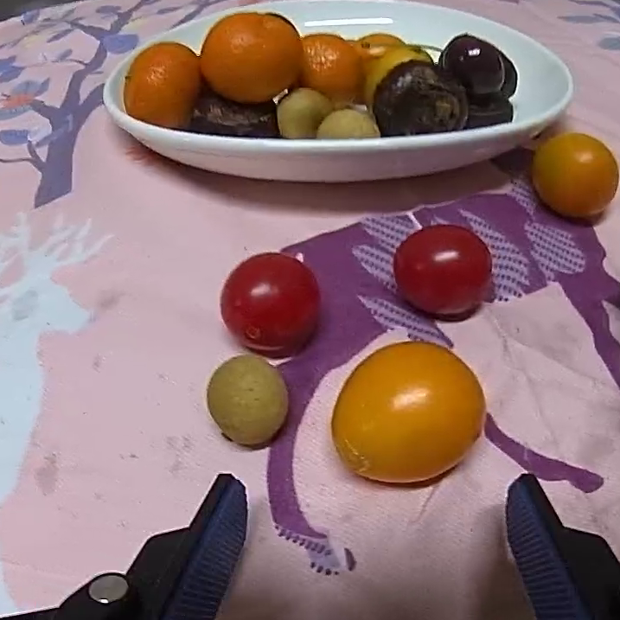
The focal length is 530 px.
> Does the left half of the photo contain less or more of the orange fruit located at (407, 411) than the right half?
less
> To narrow the gap between the orange fruit located at (407, 411) and the small tan fruit located at (246, 399) by nudging only the small tan fruit located at (246, 399), which side of the small tan fruit located at (246, 399) do you touch, left or right, in the camera's view?
left
